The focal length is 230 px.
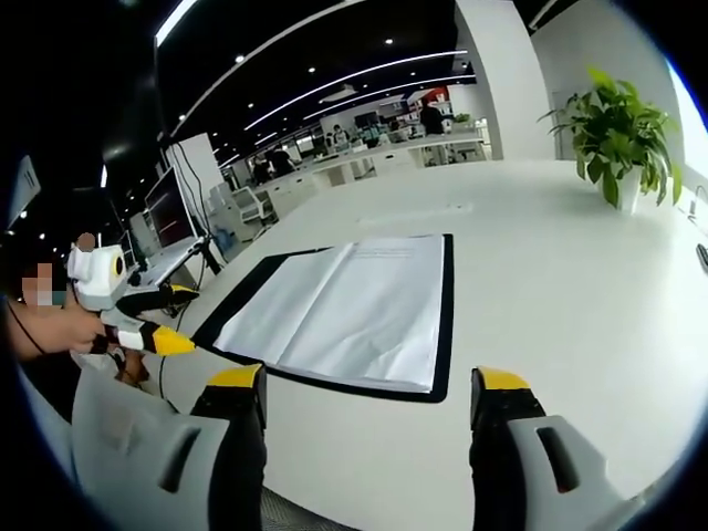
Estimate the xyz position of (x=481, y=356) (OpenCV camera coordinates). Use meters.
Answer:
(0.120, 0.088, 0.204)

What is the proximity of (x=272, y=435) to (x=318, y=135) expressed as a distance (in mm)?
6199

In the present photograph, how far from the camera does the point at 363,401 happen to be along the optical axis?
0.206 metres

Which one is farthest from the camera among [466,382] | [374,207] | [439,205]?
[374,207]

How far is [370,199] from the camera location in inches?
30.68

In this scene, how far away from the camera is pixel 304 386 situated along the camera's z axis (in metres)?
0.237

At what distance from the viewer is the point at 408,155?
7.121ft

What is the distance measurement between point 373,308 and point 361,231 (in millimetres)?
296

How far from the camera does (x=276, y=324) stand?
1.105 feet

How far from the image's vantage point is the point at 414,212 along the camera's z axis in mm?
566

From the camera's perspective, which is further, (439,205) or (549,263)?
(439,205)

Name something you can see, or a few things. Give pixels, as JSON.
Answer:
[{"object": "desks", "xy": [364, 159]}]

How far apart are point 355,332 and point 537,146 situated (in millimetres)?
2955

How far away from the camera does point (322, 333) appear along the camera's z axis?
0.288m

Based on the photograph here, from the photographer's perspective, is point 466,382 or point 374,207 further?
point 374,207

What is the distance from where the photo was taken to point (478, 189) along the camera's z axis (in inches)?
23.43

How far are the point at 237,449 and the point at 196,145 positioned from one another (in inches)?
202.48

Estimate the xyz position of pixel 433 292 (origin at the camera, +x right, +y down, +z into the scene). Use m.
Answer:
(0.091, 0.029, 0.294)
